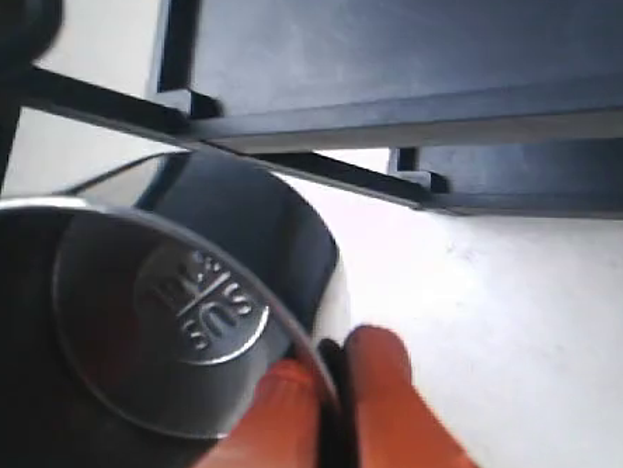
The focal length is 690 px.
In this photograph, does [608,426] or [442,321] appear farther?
[442,321]

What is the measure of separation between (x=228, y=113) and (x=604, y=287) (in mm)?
196

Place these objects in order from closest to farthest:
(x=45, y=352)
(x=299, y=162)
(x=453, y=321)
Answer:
(x=45, y=352)
(x=299, y=162)
(x=453, y=321)

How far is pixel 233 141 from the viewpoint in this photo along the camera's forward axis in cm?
23.2

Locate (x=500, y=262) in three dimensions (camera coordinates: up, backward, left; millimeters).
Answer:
(-15, -361, -99)

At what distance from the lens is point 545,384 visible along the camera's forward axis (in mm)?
333

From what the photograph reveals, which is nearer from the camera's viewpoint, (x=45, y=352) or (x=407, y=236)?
(x=45, y=352)

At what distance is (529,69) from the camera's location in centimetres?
15.7

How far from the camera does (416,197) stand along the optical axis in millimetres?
351

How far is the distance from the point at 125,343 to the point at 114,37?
0.627 metres

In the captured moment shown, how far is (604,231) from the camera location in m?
0.323

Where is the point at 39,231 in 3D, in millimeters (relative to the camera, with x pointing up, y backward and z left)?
(1, -133, 51)

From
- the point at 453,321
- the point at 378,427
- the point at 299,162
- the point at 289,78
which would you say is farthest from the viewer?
the point at 453,321

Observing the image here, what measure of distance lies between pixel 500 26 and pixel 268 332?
9.1 cm

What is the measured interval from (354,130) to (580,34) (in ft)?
0.222

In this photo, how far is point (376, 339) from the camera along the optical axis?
11.1 cm

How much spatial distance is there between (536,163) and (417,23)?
6.27 inches

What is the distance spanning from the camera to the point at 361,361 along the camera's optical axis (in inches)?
4.02

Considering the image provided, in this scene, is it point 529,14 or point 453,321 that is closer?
point 529,14

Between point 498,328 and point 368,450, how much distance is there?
0.290 m

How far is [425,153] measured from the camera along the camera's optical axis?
1.209 ft

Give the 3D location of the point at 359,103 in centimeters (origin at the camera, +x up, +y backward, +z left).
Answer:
(3.7, -19.4, -1.4)

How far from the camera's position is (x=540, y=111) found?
15.3 centimetres
